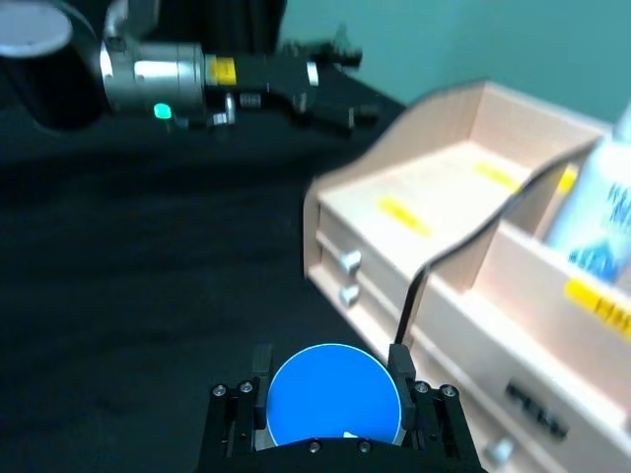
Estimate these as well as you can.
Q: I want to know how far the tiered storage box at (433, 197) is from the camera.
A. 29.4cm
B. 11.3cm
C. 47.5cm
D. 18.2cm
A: A
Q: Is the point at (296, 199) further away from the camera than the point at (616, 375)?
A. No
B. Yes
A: B
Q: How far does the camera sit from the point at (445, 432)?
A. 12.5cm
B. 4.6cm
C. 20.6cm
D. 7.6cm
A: A
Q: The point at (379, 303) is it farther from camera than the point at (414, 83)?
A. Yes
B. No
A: B
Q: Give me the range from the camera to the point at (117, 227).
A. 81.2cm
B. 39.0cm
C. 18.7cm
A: B
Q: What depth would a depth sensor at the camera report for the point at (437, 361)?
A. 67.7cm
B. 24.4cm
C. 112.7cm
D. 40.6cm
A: B
